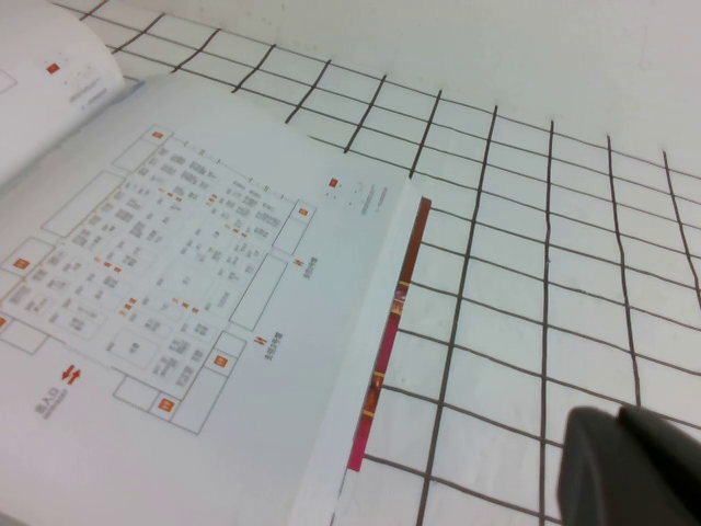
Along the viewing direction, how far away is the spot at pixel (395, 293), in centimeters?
34.9

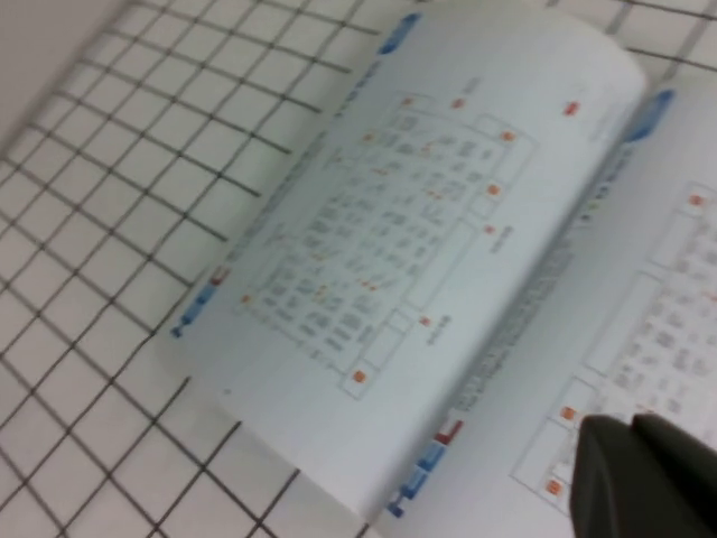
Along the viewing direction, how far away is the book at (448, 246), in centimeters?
39.9

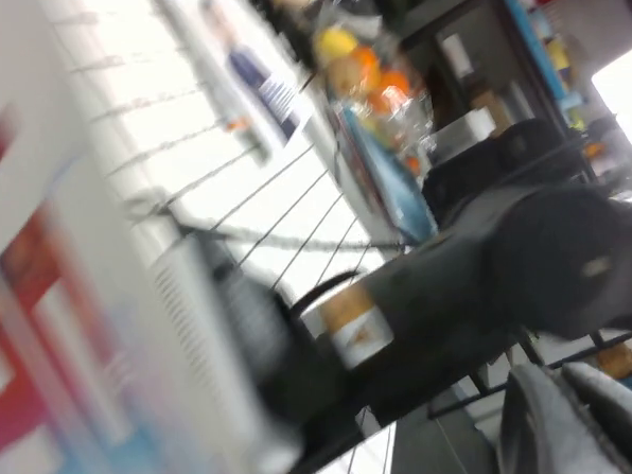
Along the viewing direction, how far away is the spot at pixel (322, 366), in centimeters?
26.7

